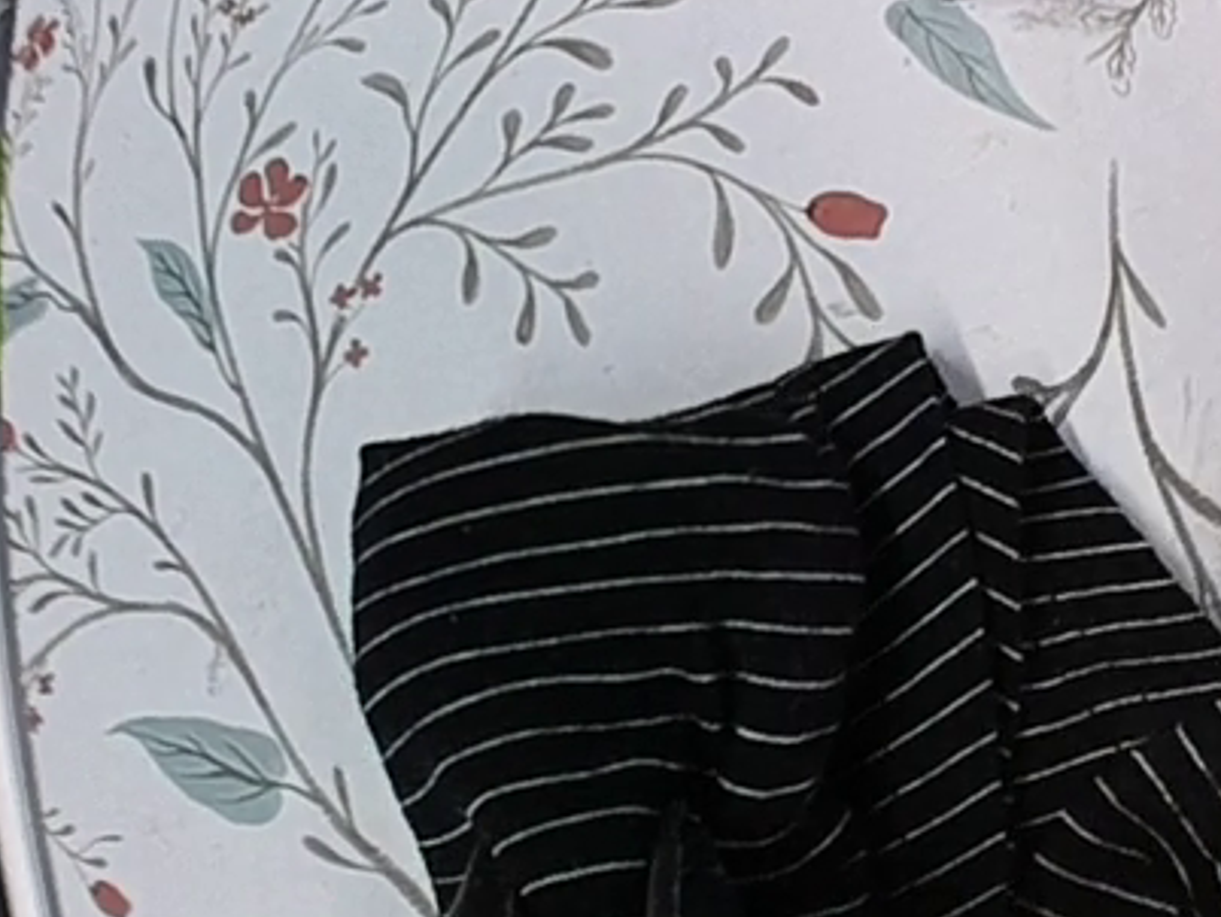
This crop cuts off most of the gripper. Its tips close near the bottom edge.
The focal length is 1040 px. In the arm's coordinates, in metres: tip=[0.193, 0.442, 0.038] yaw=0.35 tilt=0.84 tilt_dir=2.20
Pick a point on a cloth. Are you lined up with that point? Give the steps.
Cloth: pixel (839, 614)
Spot straight below the gripper: (599, 872)
Gap right in the image: about 0.024 m
Gap up in the image: about 0.025 m
Image right, in the arm's axes = (cos(yaw), sin(yaw)) = (cos(0.35), sin(0.35)) = (0.939, 0.343)
Image up, in the arm's axes = (-sin(yaw), cos(yaw)) = (-0.343, 0.939)
Move = gap right * image right + gap up * image up = 0.024 * (0.939, 0.343) + 0.025 * (-0.343, 0.939) = (0.014, 0.032) m
Target = tip + move = (0.193, 0.442) + (0.014, 0.032) = (0.207, 0.474) m
Length of the move = sqrt(0.014^2 + 0.032^2) = 0.035 m
Lined up (within 0.02 m)? 0.035 >= 0.02, so no
